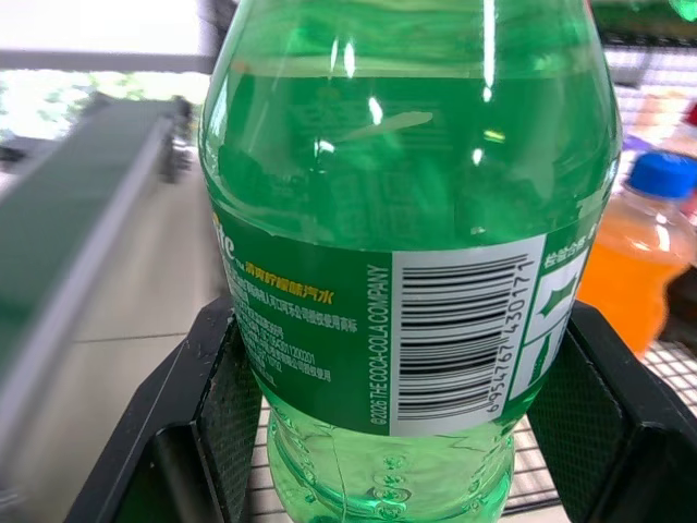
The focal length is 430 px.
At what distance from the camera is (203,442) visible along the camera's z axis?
0.197 feet

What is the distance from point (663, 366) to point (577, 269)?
33.2 cm

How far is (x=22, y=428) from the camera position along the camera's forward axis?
173 millimetres

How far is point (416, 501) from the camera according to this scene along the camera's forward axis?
76 mm

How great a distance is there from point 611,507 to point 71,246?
30.7 centimetres

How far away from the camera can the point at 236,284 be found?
63mm

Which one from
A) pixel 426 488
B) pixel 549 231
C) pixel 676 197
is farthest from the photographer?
pixel 676 197

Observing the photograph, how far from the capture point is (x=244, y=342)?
7.0 cm

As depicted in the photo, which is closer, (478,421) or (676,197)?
(478,421)

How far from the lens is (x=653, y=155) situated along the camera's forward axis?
21.2cm

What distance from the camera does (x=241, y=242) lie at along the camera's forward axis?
0.057 m

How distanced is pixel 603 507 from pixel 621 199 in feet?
0.667

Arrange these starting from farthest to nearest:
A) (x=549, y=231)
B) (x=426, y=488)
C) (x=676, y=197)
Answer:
(x=676, y=197), (x=426, y=488), (x=549, y=231)

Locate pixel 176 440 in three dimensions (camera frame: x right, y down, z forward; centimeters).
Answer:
(-2.3, 2.4, 5.8)

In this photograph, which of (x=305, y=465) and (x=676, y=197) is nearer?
(x=305, y=465)

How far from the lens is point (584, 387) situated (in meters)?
0.066

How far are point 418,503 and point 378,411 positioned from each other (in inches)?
1.16

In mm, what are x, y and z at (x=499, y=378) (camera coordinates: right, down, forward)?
(21, 16, 60)

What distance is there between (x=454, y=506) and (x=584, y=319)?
4.3 cm

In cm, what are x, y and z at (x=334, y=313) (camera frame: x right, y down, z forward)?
(-0.2, 0.6, 5.4)

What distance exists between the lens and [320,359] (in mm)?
58

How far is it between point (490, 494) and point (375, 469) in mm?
30

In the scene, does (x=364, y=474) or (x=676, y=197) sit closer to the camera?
(x=364, y=474)
